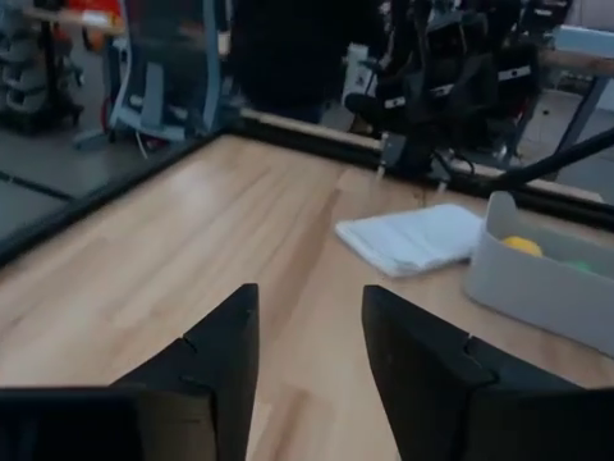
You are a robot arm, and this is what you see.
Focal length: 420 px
The z-distance from the camera to the surface at (204,81) is 1643 mm.
The surface at (287,325) sits 388 mm from the camera.
Seen from the camera, the surface at (74,259) lies at a depth of 412 mm.
The z-distance from the camera to the surface at (259,418) is 299 mm.
